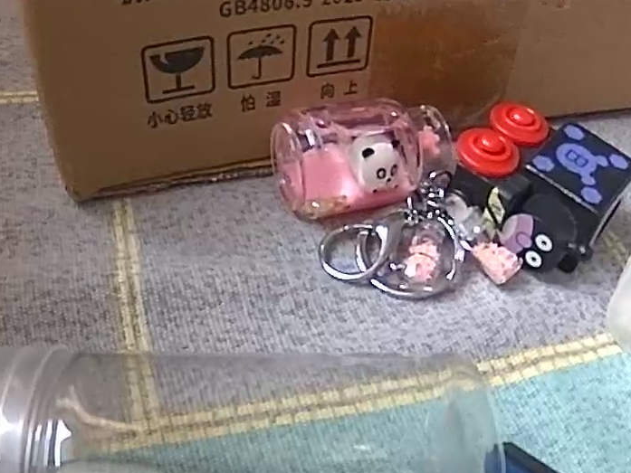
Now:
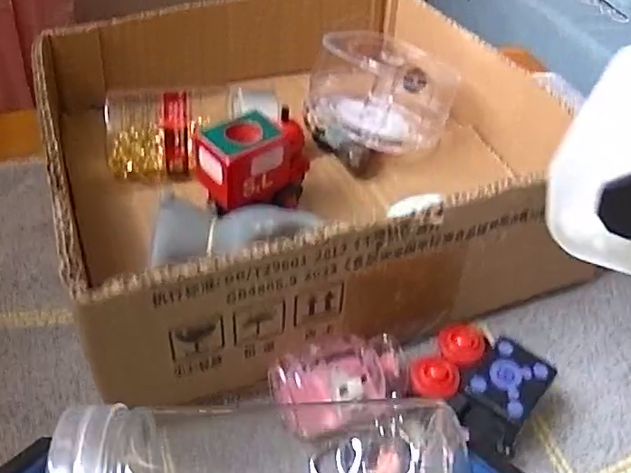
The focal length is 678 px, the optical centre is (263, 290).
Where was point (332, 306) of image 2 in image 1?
[357, 53]
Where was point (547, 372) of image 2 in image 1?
[627, 164]
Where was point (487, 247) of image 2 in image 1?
[548, 16]
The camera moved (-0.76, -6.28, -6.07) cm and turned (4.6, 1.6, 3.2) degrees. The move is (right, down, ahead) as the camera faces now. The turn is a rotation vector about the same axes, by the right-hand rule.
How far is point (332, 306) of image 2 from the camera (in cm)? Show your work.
Match in image 1: (357, 53)
Lens distortion: too large to triangulate
Depth ≈ 25.9 cm
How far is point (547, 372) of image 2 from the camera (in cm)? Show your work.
Match in image 1: (627, 164)
Lens distortion: too large to triangulate
Depth ≈ 25.3 cm
